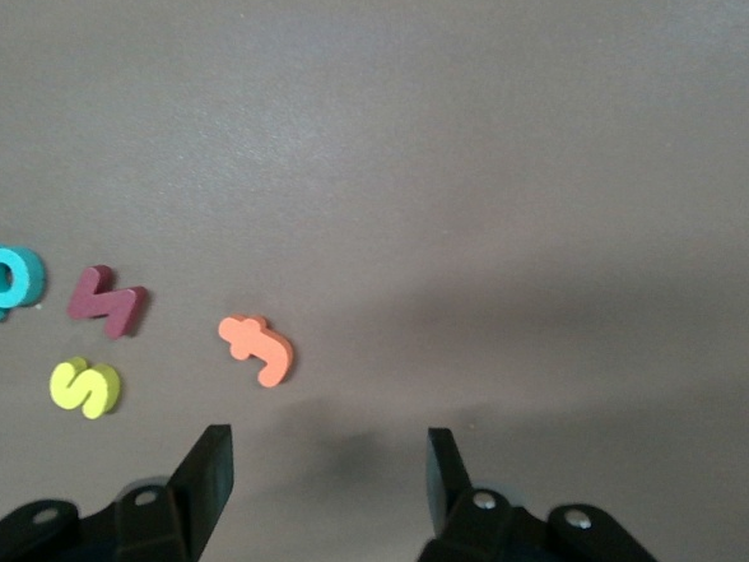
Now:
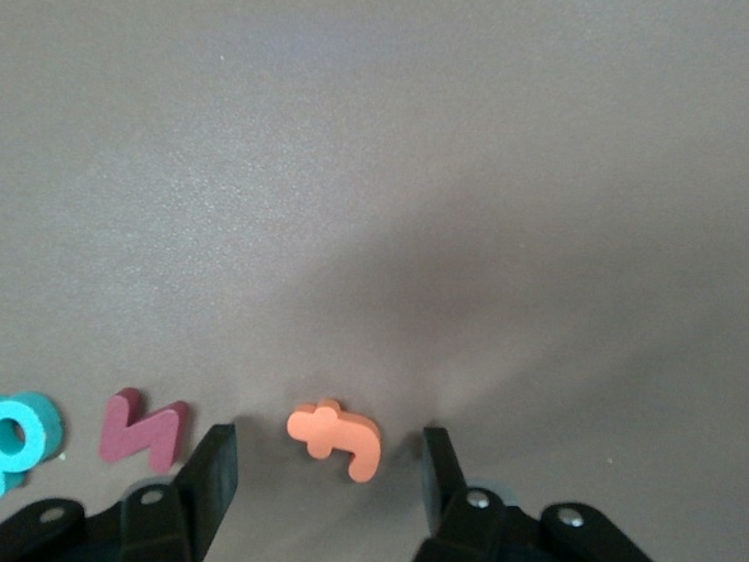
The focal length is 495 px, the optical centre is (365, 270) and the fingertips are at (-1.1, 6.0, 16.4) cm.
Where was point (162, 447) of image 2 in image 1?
[117, 318]
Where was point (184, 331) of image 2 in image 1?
[157, 231]
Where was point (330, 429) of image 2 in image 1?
[252, 339]
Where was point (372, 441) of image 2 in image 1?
[283, 357]
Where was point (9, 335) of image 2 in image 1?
[19, 198]
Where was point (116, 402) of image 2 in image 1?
[90, 272]
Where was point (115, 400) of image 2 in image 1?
[89, 271]
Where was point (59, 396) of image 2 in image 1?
[47, 257]
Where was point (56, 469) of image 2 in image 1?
[32, 315]
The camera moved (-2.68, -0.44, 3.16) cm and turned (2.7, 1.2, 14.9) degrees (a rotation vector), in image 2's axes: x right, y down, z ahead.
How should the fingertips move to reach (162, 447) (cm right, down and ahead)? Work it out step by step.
Same point in image 1: (117, 318)
Lens distortion: small
Corrected for the turn = (117, 318) rotated by (-2.7, -1.2, -14.9) degrees = (126, 407)
Parallax in y = 407 - 447 = -40 px
Pixels from centre = 407 - 270 = 137 px
Depth = (focal length · move down - pixels from centre · move ahead) / parallax = (495 · (-0.44) - 137 · 3.16) / (-40) = (-217.8 - 432.92) / (-40) = -650.72 / (-40) = 16.3 cm
Right of the camera = (x - centre x) · depth / focal length = (162 - 365) · 16.3 / 495 = -6.7 cm
Down from the camera = (y - centre y) · depth / focal length = (447 - 270) · 16.3 / 495 = 5.8 cm
Offset = (right, down, depth) - fingertips = (-6.7, 5.8, 16.3) - (-1.1, 6.0, 16.4) = (-5.6, -0.2, -0.1) cm
Is that point where the fingertips would close? no
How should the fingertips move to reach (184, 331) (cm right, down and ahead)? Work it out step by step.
Same point in image 1: (157, 231)
Lens distortion: small
Corrected for the turn = (157, 231) rotated by (-2.7, -1.2, -14.9) degrees = (145, 310)
Parallax in x = 145 - 184 = -39 px
Pixels from centre = 145 - 365 = -220 px
Depth = (focal length · move right - pixels from centre · move ahead) / parallax = (495 · (-2.68) - (-220) · 3.16) / (-39) = (-1326.6 - (-695.2)) / (-39) = -631.4 / (-39) = 16.2 cm
Right of the camera = (x - centre x) · depth / focal length = (184 - 365) · 16.2 / 495 = -5.9 cm
Down from the camera = (y - centre y) · depth / focal length = (331 - 270) · 16.2 / 495 = 2.0 cm
Offset = (right, down, depth) - fingertips = (-5.9, 2.0, 16.2) - (-1.1, 6.0, 16.4) = (-4.8, -4.0, -0.2) cm
Is that point where the fingertips would close? no
